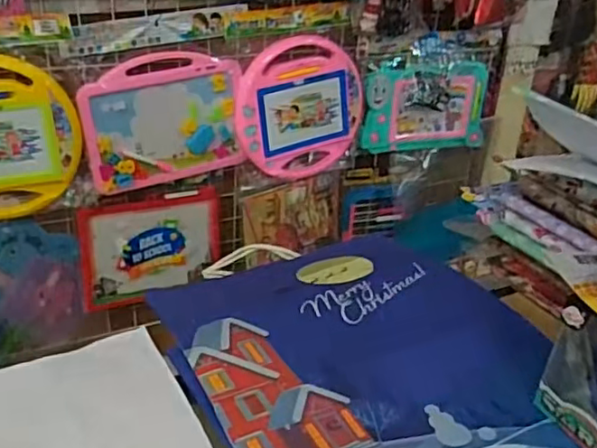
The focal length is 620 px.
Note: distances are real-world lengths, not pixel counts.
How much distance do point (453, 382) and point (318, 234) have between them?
3.180ft

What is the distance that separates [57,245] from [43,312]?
0.152m

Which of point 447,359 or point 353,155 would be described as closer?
point 447,359

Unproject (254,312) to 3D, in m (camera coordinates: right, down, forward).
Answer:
(-0.036, 0.073, 0.509)

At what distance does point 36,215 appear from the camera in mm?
1112

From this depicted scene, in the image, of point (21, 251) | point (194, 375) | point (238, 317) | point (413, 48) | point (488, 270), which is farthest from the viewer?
point (413, 48)

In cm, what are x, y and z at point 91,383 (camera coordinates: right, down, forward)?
(-14.2, 10.9, 42.1)

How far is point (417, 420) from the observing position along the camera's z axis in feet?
1.320

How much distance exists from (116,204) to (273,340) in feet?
2.567

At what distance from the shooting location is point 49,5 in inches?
37.77

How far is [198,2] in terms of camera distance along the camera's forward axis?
1061mm

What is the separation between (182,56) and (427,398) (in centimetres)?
84.6

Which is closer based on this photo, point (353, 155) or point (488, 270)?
point (488, 270)

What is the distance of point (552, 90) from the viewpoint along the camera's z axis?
6.060ft

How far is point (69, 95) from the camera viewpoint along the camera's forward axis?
102.6cm

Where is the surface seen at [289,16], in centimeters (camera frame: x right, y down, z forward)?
(-1.7, -37.9, 114.0)

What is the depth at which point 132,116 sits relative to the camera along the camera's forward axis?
1098 mm

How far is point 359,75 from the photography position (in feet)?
4.117

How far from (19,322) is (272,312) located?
0.882m

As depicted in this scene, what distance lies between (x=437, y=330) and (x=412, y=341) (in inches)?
1.12

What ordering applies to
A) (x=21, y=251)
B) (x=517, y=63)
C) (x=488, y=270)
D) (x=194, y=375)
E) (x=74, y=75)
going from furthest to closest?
(x=517, y=63) → (x=21, y=251) → (x=74, y=75) → (x=488, y=270) → (x=194, y=375)

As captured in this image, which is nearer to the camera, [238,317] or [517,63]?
[238,317]

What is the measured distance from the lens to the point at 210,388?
416 mm
